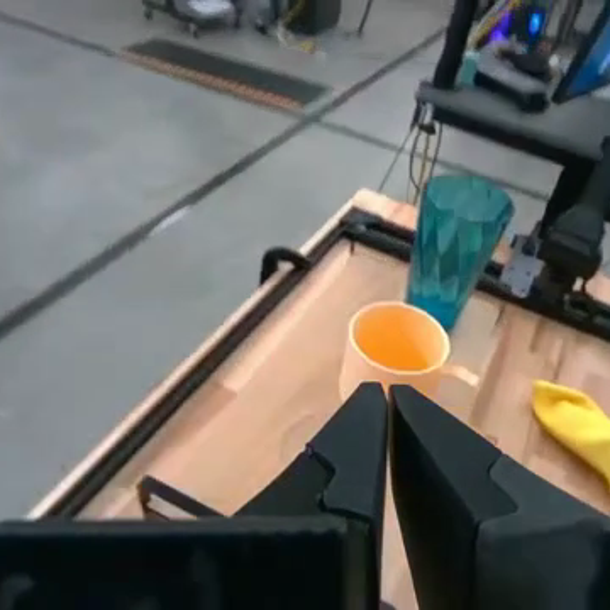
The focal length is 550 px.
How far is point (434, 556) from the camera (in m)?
0.07
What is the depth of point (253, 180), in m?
2.82
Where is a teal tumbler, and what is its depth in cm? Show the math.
Pixel: (465, 210)
Endpoints: (416, 228), (485, 264)
Size in pixels = sqrt((485 - 416)^2 + (264 - 228)^2) = 78 px
Actual size ≈ 9.1 cm
Distance = focal length * actual size / size in pixels = 550 * 9.1 / 78 = 64.2 cm
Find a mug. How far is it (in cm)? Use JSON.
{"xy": [397, 339], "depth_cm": 55.0}
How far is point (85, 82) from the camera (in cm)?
345.4
